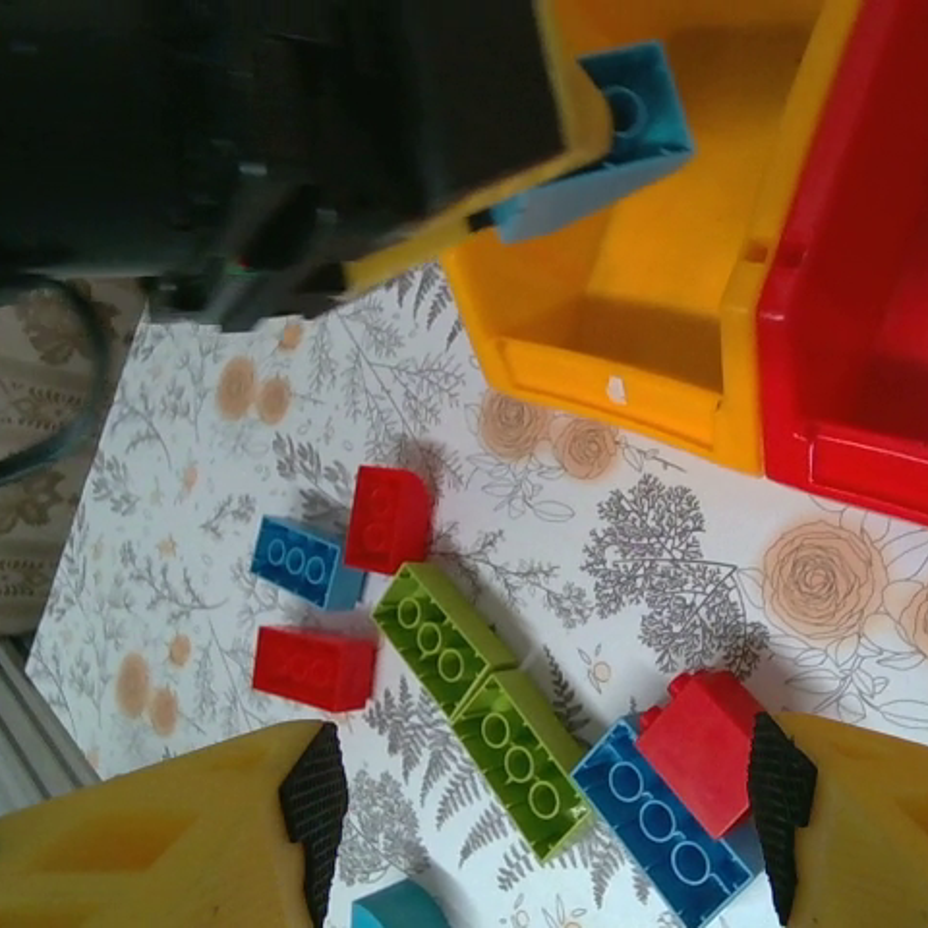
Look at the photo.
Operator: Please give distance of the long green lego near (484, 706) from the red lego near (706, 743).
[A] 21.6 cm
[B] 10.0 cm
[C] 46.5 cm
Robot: B
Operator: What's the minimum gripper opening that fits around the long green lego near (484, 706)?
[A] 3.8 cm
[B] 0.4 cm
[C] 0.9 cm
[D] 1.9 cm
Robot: A
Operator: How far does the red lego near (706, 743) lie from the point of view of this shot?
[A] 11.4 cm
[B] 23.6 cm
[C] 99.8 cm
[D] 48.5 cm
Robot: B
